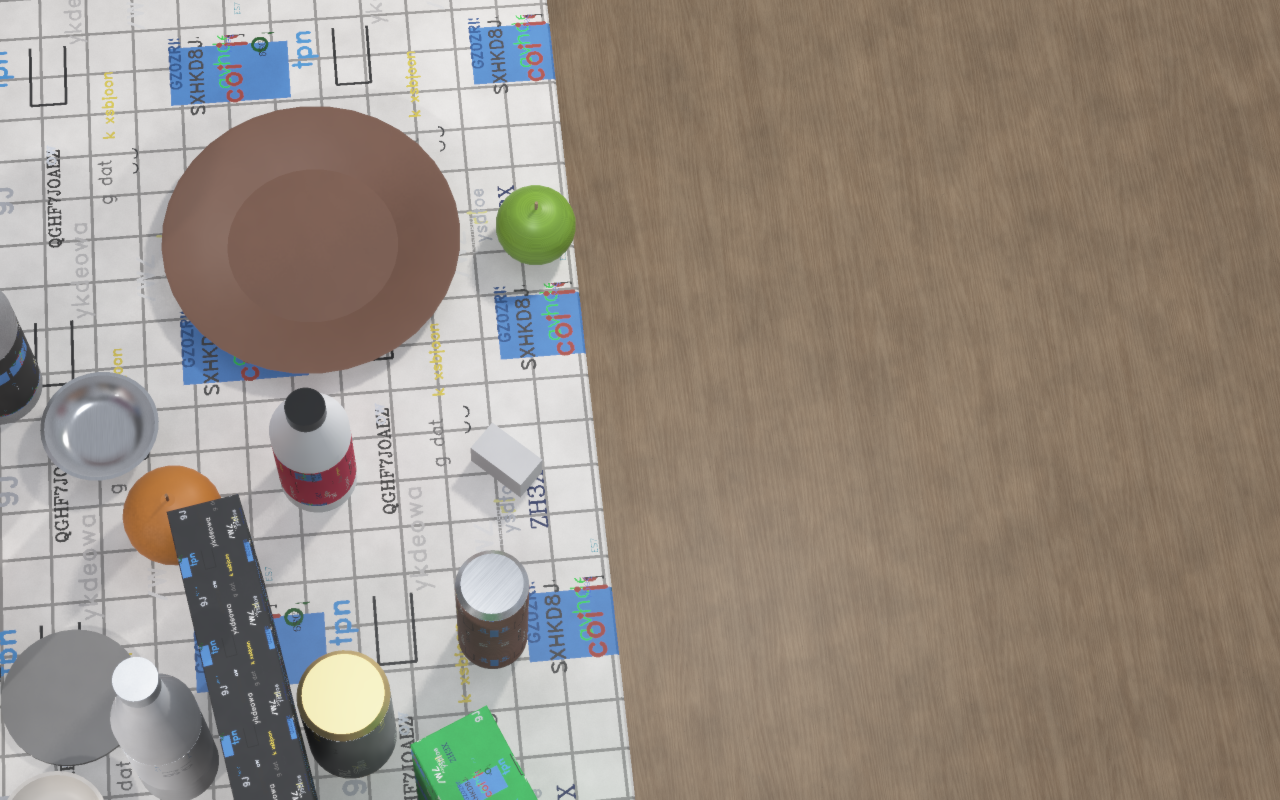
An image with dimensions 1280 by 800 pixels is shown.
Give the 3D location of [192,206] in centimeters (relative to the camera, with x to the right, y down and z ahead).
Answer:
(-36.2, -15.7, 196.0)

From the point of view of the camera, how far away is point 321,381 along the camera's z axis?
1.924 metres

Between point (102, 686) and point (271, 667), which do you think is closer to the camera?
point (271, 667)

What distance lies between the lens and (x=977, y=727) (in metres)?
2.800

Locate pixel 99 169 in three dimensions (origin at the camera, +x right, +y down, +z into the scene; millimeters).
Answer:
(-443, -189, 1984)

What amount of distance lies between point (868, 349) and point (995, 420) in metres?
0.177

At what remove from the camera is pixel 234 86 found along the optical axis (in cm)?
201.9

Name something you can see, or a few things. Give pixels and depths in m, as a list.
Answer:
- bottle [162, 731]: 1.645 m
- block [506, 459]: 1.877 m

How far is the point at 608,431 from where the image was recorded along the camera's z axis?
291.3 cm

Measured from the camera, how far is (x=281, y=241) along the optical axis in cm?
196.3

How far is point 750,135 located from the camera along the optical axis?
3.075m

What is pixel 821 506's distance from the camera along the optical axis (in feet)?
9.487

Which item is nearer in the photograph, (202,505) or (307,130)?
(202,505)

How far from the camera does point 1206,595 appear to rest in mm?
2875

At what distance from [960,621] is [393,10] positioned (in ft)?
3.769

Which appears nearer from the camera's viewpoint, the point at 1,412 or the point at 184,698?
the point at 184,698

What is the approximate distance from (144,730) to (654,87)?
5.319ft

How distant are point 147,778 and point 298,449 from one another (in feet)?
0.852
